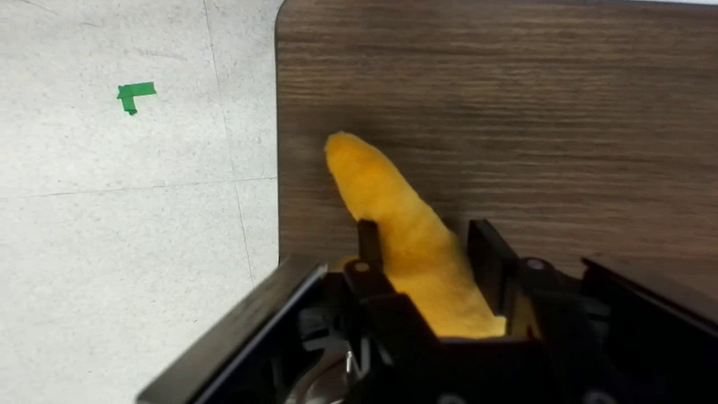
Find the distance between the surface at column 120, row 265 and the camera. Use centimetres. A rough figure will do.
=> Approx. 96 centimetres
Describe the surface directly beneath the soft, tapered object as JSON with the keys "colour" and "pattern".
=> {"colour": "brown", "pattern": "wood grain"}
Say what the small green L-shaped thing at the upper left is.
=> Pieces of tape
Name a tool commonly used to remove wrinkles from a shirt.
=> An iron
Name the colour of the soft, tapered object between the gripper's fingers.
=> Yellow-orange
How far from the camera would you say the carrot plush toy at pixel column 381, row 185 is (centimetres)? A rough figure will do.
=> Approx. 15 centimetres
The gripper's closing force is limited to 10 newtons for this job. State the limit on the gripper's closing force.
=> The closing force is limited to 10 newtons.
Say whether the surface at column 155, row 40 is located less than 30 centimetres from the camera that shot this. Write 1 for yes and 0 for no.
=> 0
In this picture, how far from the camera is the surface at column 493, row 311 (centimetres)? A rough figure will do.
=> Approx. 14 centimetres
